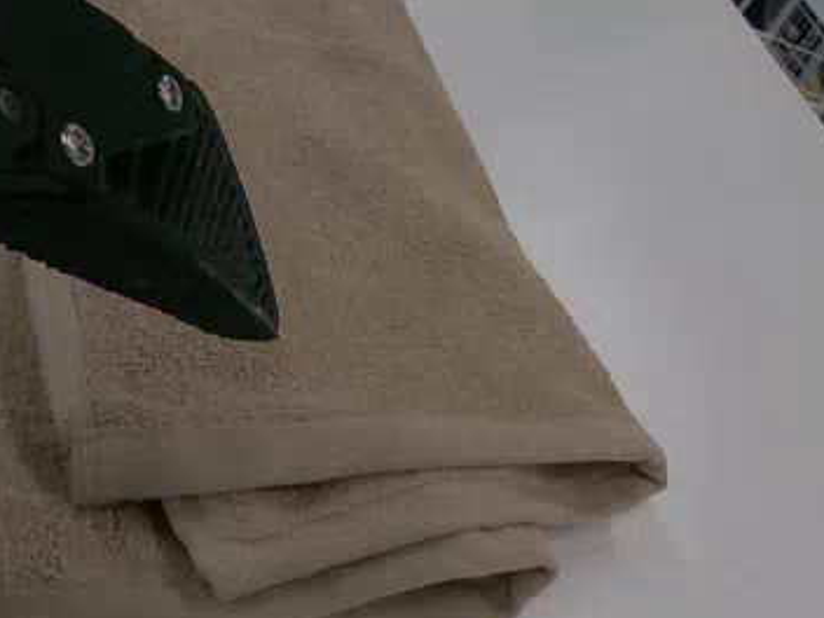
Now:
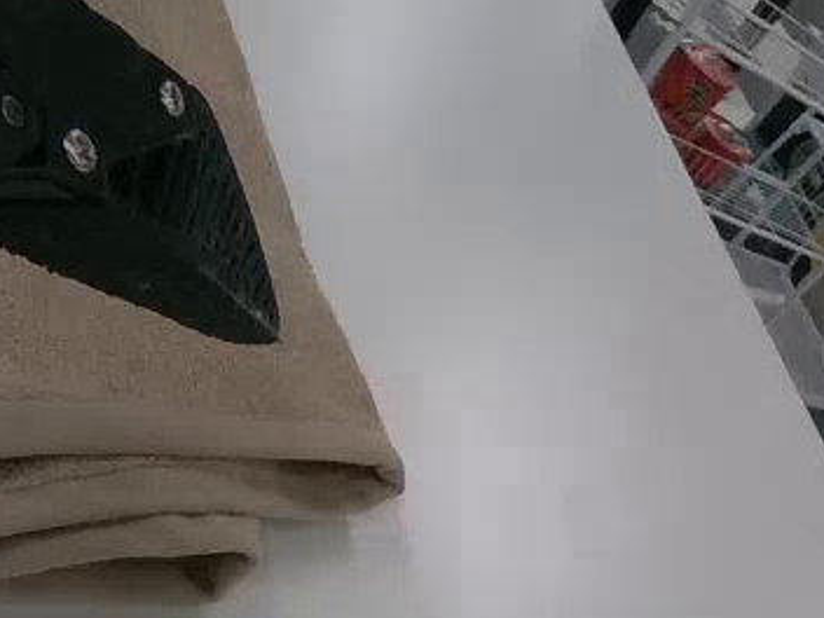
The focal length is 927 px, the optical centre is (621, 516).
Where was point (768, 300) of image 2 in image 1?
hidden
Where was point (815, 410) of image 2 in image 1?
hidden
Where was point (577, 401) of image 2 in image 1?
[677, 165]
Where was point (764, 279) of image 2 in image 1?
hidden
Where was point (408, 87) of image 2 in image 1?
out of view
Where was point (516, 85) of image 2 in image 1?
out of view
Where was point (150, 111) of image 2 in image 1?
on the gripper
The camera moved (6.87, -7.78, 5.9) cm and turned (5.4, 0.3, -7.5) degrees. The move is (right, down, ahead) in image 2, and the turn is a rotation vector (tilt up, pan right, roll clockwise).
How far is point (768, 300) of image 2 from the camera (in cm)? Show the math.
Same point in image 1: hidden, so can't triangulate
Estimated depth ~ 215.1 cm
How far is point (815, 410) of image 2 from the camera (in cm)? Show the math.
Same point in image 1: hidden, so can't triangulate
Estimated depth ~ 241.5 cm
